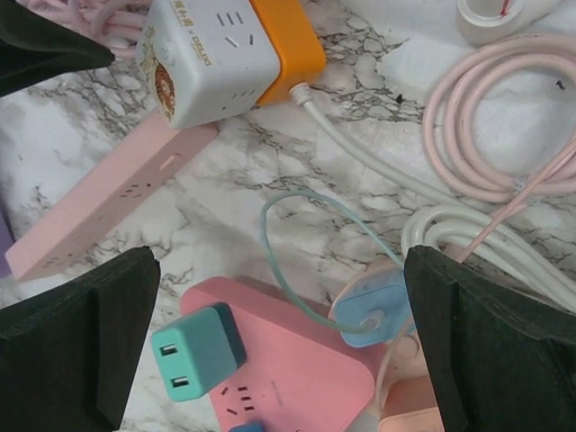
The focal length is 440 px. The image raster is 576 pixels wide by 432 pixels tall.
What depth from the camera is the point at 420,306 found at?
0.136 meters

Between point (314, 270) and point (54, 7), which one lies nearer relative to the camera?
point (314, 270)

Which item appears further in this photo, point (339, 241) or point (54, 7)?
point (54, 7)

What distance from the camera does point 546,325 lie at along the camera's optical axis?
78 mm

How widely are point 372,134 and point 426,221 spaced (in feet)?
0.254

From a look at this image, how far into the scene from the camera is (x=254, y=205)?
1.058 feet

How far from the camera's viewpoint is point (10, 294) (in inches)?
16.47

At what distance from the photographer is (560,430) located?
6.5cm

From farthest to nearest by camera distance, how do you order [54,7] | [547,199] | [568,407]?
[54,7] > [547,199] > [568,407]

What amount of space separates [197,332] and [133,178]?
12.3 centimetres

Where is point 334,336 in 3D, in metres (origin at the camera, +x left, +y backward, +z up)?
(-0.027, -0.256, -0.069)

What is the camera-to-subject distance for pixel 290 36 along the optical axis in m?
0.255

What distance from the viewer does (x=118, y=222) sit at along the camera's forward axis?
366 millimetres

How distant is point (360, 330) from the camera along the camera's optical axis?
0.216 metres

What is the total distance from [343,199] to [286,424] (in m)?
0.144

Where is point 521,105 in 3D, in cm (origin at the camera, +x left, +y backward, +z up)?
(-13.9, -25.5, 6.6)

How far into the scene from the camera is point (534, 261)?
8.53 inches

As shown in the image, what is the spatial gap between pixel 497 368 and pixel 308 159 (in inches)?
9.15

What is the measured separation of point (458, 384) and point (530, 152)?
0.199 m

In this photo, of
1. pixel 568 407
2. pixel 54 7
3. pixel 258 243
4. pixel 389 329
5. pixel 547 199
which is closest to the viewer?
pixel 568 407

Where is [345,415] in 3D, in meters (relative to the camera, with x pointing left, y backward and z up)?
(-0.032, -0.248, -0.111)

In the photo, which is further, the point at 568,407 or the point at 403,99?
the point at 403,99

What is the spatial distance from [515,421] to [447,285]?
1.49 inches
